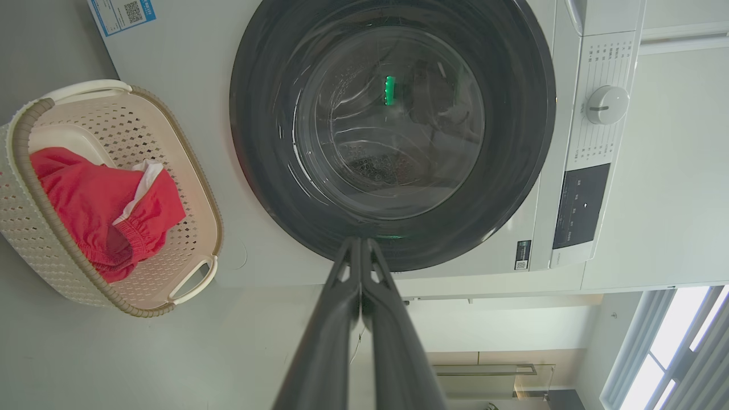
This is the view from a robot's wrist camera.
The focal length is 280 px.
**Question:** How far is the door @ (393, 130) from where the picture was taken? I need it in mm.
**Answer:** 444 mm or so.

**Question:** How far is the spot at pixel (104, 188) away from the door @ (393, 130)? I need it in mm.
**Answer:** Looks like 387 mm.

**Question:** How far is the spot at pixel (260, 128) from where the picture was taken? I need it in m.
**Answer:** Roughly 0.401 m from the viewpoint.

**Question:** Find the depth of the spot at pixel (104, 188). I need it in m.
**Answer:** Depth: 0.310 m.

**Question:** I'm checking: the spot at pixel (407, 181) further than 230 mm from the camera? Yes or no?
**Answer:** yes

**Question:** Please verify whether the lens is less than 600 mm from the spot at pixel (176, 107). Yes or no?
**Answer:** yes

